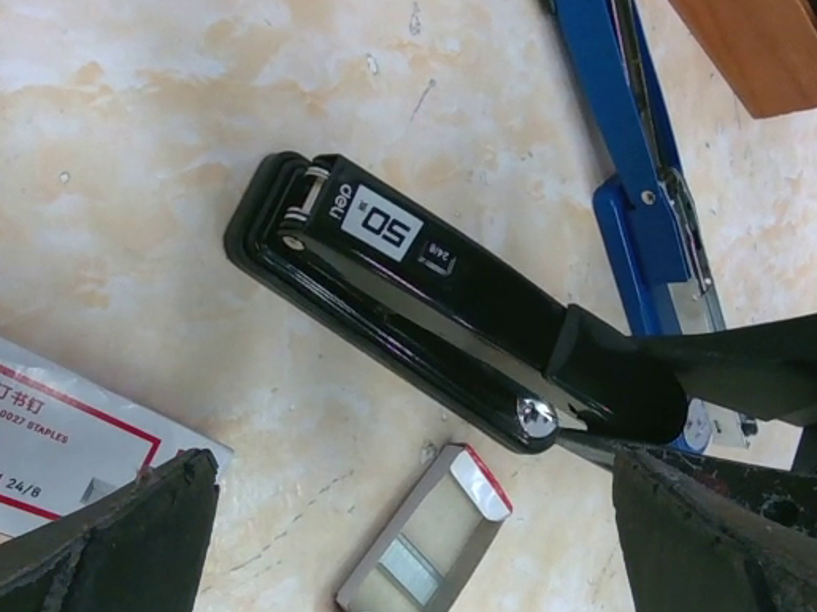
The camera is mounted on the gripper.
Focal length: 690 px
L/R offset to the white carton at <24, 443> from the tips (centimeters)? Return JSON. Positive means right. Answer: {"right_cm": -8.5}
